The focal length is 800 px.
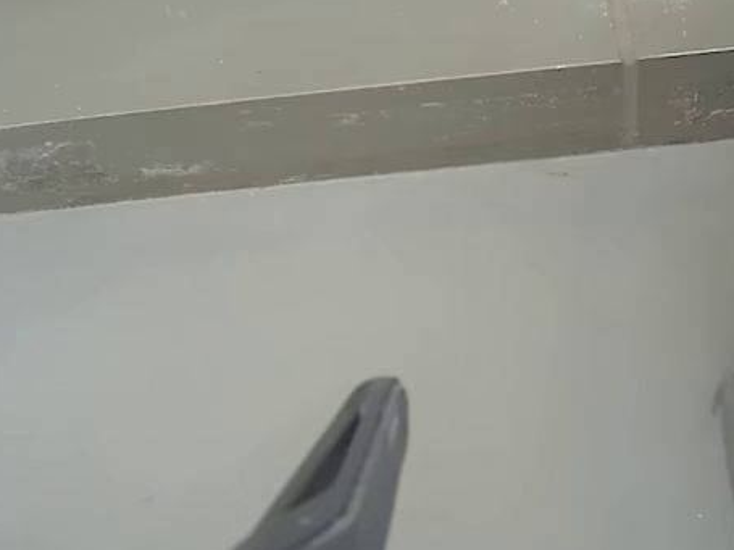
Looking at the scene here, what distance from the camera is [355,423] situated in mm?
98

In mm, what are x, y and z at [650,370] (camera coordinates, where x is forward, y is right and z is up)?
(429, 161, -54)

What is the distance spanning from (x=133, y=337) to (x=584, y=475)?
0.313 meters

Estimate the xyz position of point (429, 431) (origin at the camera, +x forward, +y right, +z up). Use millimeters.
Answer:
(444, 35, -89)

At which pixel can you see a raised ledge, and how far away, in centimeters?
(145, 149), 61.3 centimeters

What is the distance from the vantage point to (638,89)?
516 mm

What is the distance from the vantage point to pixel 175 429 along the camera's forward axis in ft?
1.621

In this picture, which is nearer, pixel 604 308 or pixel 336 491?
pixel 336 491

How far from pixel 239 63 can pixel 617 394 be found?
36.4 cm

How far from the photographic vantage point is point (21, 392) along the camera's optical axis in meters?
0.548

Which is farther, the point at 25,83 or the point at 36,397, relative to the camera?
the point at 25,83

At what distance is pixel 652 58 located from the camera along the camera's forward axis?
500mm

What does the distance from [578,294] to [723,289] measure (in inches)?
3.50

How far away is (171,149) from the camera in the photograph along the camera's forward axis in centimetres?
61.0

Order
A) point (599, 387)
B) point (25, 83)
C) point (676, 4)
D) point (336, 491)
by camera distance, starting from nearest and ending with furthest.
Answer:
point (336, 491) < point (599, 387) < point (676, 4) < point (25, 83)

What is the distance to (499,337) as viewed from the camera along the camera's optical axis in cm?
47.4

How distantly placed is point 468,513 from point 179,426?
0.188 meters

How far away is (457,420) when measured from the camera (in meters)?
0.443
